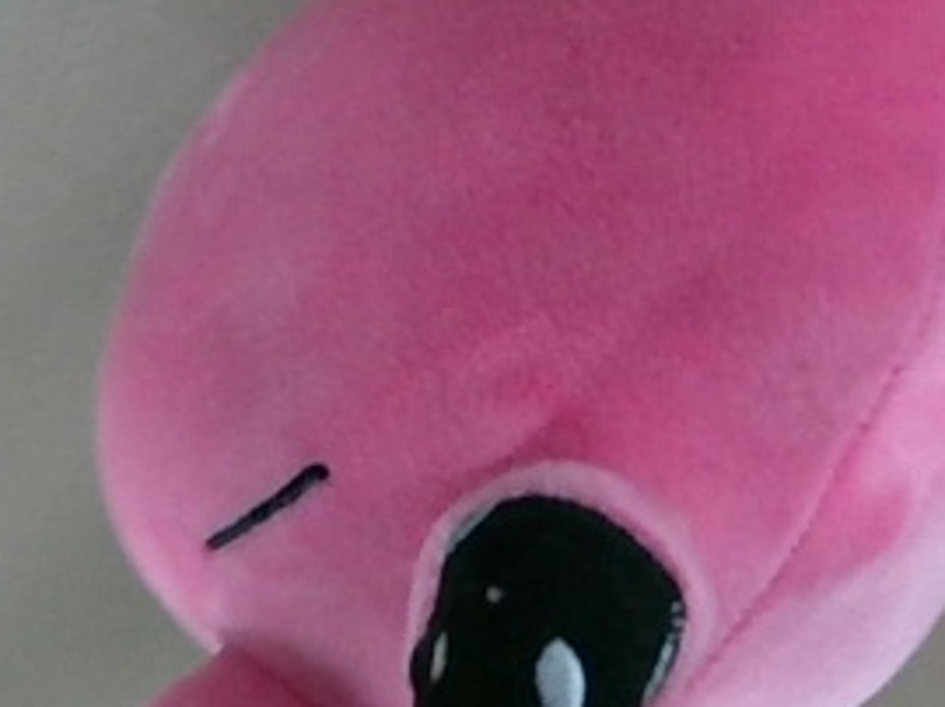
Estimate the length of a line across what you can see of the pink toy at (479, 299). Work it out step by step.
Actual size ≈ 12.6 cm
Endpoints: (219, 104), (927, 636)
Apparent size = sqrt((927 - 219)^2 + (636 - 104)^2) = 886 px
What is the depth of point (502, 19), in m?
0.169
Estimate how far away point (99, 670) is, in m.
0.419
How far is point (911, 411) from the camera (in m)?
0.164
